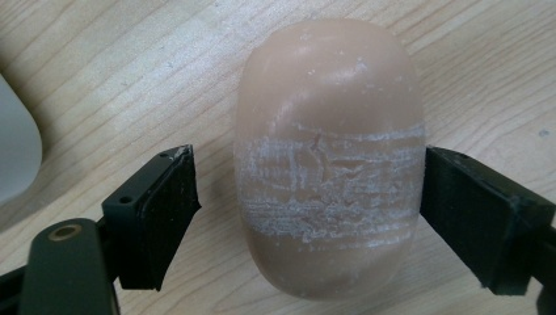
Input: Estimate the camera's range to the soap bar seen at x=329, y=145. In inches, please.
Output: Close to 2.7 inches.
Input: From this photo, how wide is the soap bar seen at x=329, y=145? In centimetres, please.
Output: I'd say 5.0 centimetres.
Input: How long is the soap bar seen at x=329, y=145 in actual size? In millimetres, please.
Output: around 76 millimetres
